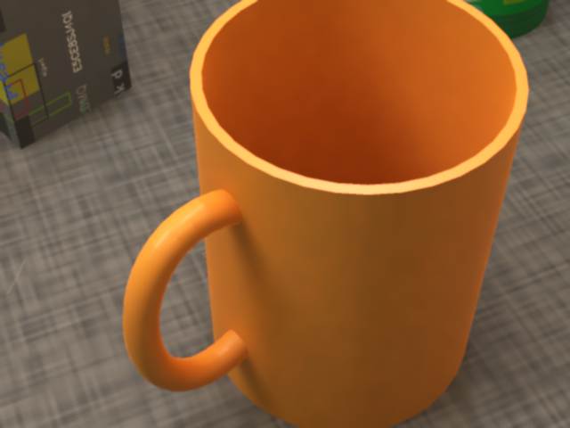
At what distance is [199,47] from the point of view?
0.265m

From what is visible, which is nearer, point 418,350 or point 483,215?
point 483,215

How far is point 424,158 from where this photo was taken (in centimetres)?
32.7

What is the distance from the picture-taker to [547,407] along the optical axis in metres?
0.320

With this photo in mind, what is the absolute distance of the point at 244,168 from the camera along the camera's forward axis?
9.35 inches

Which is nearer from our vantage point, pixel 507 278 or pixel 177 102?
pixel 507 278

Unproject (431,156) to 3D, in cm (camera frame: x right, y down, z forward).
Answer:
(4.9, -1.9, 32.3)

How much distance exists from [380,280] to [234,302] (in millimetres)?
53

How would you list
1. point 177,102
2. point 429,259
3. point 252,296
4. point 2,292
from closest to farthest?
point 429,259
point 252,296
point 2,292
point 177,102

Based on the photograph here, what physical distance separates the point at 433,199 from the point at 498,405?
4.51 inches

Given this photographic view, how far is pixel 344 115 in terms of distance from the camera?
32.6cm

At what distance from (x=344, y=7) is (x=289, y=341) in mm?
102

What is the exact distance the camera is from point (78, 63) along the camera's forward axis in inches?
15.55

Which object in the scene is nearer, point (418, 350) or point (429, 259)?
point (429, 259)

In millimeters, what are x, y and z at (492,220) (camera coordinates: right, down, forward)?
(57, 2, 266)

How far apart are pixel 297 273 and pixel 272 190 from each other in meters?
0.030

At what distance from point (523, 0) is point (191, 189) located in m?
0.176

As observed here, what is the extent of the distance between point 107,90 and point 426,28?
0.173 meters

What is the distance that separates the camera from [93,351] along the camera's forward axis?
334 mm

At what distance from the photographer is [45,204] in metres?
0.380

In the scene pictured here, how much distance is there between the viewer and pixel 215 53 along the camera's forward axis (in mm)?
273

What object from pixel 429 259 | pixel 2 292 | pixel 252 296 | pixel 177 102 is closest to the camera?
pixel 429 259

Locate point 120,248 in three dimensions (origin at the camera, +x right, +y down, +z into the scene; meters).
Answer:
(-0.062, 0.013, 0.365)
